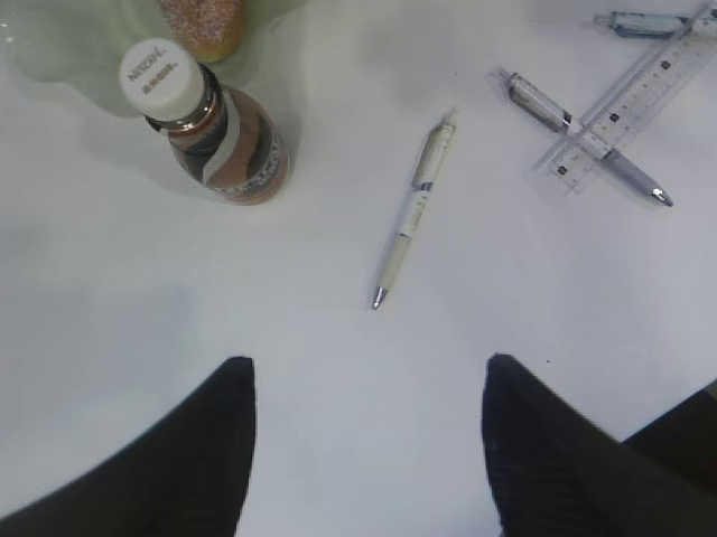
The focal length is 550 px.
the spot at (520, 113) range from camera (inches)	15
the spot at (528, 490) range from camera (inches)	4
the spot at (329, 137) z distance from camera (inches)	15
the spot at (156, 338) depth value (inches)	15
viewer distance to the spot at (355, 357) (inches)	15
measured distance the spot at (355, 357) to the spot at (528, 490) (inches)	11
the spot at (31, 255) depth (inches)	15
